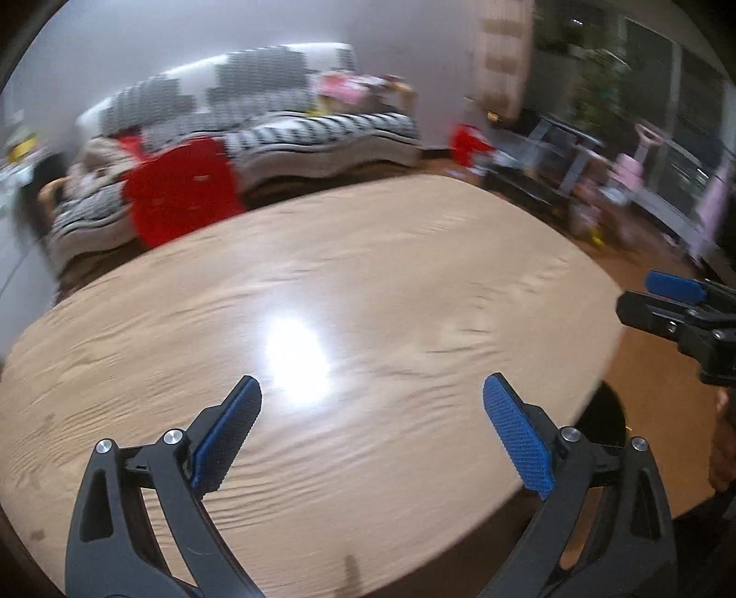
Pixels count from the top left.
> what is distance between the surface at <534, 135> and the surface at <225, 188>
1547 millimetres.
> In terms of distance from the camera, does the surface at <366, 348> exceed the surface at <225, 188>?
No.
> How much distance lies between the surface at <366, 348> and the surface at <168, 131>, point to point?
1466 millimetres.
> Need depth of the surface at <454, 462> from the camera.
186 millimetres.
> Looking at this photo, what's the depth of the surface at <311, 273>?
345 millimetres.
